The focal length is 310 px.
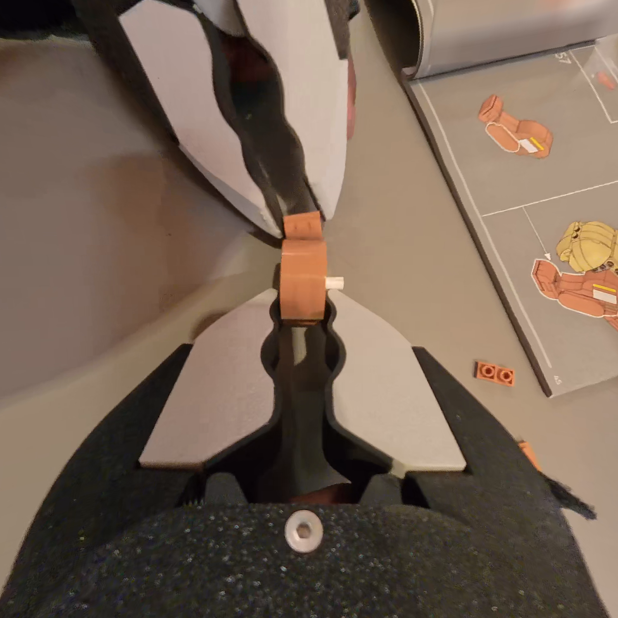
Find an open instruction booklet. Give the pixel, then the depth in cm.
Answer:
(575, 225), 17.0 cm

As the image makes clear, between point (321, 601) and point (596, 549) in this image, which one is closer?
point (321, 601)

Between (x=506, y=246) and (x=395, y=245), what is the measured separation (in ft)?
0.187

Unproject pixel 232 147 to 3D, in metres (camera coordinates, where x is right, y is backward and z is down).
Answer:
(-0.030, -0.124, -0.063)

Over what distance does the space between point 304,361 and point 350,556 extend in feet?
0.339

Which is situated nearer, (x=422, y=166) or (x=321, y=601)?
(x=321, y=601)

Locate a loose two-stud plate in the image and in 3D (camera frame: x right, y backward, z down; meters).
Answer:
[494,374], at (0.086, -0.146, 0.030)

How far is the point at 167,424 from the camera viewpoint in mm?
69

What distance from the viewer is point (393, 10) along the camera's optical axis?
0.689 feet

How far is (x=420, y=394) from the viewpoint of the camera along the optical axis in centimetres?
7.9

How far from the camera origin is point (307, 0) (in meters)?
0.103

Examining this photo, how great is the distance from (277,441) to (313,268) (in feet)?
0.195

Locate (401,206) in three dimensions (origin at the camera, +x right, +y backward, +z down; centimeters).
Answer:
(5.0, -17.3, -5.6)

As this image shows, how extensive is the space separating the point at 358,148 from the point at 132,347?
0.161m

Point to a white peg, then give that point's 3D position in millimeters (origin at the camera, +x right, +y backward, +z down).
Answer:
[335, 282], at (11, -134, -11)

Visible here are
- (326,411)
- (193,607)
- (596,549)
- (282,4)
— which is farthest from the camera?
(596,549)

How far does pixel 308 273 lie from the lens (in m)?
0.111

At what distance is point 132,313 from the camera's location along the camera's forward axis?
151mm

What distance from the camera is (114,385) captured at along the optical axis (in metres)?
0.142

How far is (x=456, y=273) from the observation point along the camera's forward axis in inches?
6.45

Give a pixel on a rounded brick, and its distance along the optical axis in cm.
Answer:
(301, 290), 11.2 cm
